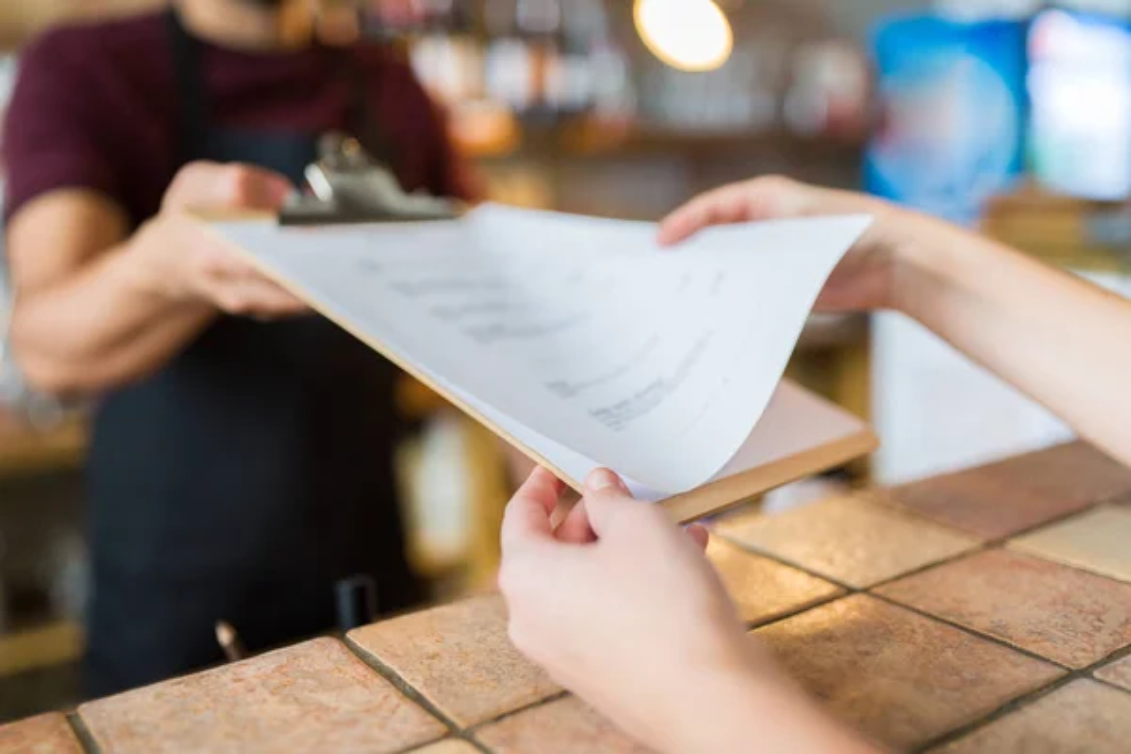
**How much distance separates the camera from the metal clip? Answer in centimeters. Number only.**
89.1

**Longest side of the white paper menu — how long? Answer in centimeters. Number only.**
28.2

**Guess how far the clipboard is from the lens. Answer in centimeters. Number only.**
89.9

